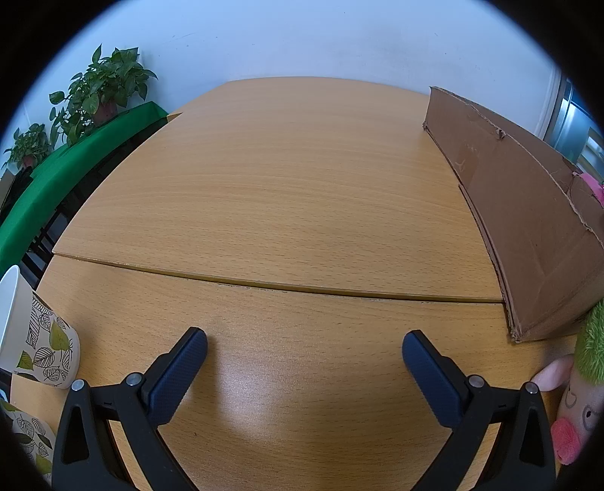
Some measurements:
**How big is the depth gap between pixel <412, 161> and the wooden table at <287, 189>? In centimetres, please.**
3.7

**Is it more than 10cm from the camera to pixel <118, 269>?**
Yes.

**Assess if pixel <317, 121> is at a larger distance from the camera than pixel <110, 310>.**
Yes.

